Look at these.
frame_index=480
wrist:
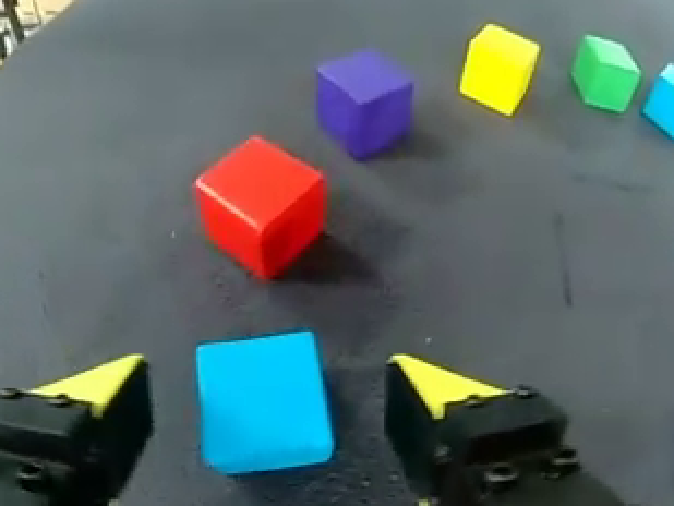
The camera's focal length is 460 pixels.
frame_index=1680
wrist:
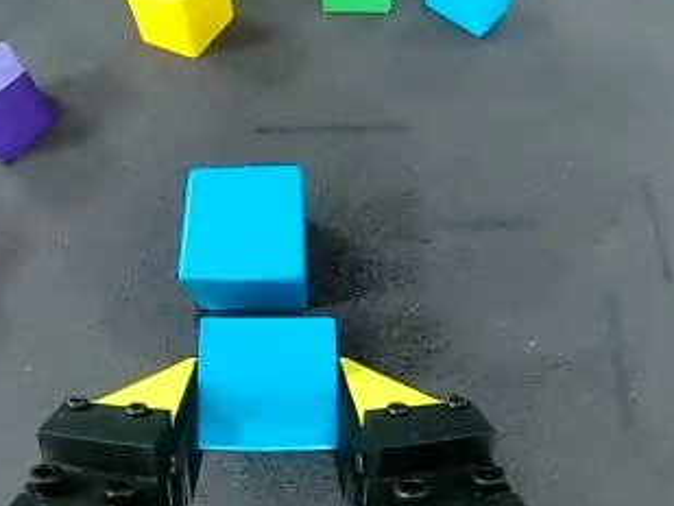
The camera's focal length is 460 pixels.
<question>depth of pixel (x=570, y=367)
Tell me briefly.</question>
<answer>Somewhere near 127 millimetres.</answer>
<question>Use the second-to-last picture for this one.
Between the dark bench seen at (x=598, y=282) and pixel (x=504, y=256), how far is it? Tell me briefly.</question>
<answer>42 millimetres</answer>
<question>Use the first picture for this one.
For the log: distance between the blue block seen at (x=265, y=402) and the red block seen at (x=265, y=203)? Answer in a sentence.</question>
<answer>That's roughly 63 millimetres.</answer>
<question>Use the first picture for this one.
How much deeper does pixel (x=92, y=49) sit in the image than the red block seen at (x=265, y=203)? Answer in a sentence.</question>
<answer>I'd say 99 millimetres.</answer>
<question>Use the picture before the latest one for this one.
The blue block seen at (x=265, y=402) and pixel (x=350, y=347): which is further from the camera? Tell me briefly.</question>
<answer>Pixel (x=350, y=347).</answer>
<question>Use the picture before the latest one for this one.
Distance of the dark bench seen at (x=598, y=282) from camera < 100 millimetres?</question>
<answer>No.</answer>
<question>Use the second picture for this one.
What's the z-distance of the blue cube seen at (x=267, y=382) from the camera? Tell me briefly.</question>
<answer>Depth: 95 millimetres.</answer>
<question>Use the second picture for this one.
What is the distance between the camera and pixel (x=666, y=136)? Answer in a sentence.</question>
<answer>Its depth is about 164 millimetres.</answer>
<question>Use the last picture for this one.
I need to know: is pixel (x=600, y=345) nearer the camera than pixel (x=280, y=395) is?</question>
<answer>No.</answer>
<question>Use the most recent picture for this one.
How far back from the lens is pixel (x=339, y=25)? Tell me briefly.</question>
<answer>176 millimetres from the camera.</answer>
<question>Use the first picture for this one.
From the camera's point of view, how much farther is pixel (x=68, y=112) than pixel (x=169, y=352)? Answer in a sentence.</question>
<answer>I'd say 62 millimetres.</answer>
